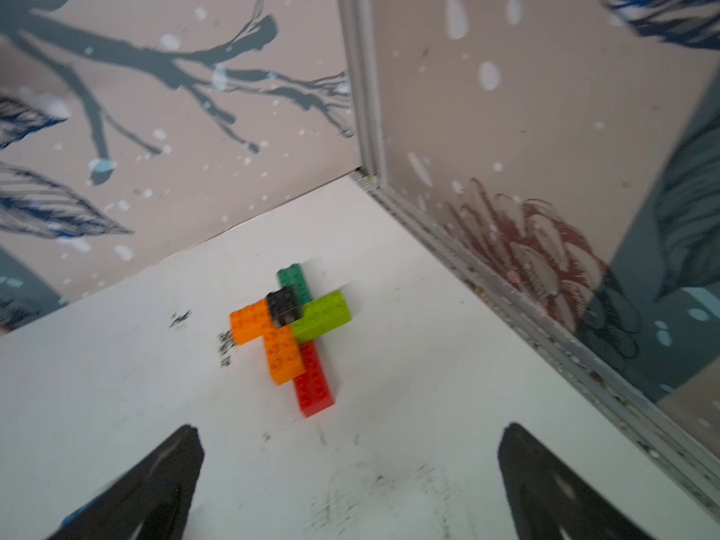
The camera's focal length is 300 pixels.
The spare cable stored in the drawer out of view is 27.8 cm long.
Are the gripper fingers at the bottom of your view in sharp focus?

No, the dark fingers look blurry.

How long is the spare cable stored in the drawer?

The spare cable is 27.8 cm long.

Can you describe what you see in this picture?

A small cluster of orange, green, red and black toy bricks sits on a scuffed white surface in a corner between panels decorated with branches and leaves, with two dark gripper fingers at the bottom edge.

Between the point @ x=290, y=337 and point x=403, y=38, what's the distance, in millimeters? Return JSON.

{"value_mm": 363}

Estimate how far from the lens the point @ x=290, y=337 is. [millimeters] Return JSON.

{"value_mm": 314}

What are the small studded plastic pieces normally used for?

Building toy structures

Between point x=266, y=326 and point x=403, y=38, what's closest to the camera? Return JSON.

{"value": "point x=266, y=326"}

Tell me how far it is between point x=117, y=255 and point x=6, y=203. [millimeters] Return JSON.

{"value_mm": 135}

